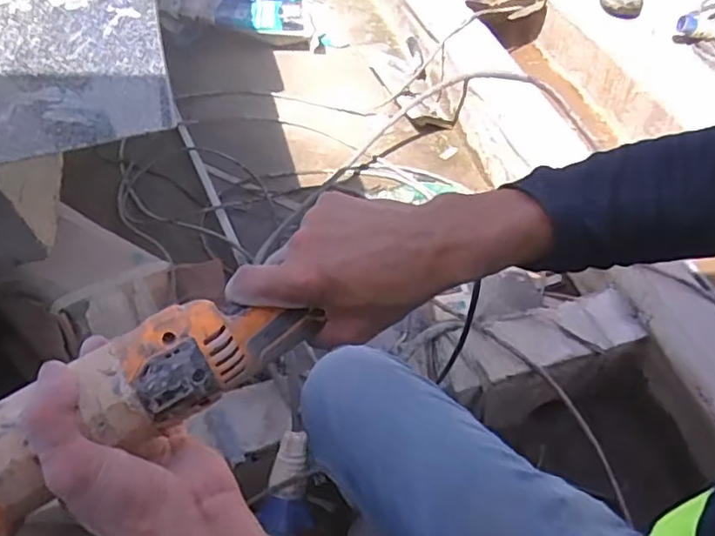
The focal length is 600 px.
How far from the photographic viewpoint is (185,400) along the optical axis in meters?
0.369

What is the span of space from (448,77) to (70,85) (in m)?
1.070

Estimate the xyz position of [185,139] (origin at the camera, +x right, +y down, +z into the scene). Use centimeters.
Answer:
(-45.3, -34.0, 154.7)

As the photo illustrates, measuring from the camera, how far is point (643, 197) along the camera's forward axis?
36.1 cm

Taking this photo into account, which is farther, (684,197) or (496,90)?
(496,90)

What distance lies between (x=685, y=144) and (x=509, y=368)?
574mm

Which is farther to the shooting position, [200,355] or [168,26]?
[168,26]

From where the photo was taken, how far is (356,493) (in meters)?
0.559

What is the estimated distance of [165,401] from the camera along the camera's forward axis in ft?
1.183

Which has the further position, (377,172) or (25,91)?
(377,172)

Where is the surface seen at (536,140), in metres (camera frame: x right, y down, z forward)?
(0.436, -0.313, 1.431)

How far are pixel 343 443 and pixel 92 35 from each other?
1.367 feet

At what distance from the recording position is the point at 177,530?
330mm

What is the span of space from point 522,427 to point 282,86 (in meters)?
1.165

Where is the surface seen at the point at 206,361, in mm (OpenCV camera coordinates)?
(-90, 55, 369)

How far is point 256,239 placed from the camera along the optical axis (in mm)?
1416

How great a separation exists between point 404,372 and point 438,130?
108.3 cm

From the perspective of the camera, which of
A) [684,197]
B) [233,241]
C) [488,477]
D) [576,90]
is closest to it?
[684,197]

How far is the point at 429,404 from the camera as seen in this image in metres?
0.565

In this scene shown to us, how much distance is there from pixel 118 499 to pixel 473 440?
31.7cm

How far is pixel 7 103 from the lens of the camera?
439mm

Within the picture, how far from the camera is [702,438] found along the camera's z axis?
96.8cm

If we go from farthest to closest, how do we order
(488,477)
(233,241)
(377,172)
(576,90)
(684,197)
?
(576,90) → (377,172) → (233,241) → (488,477) → (684,197)
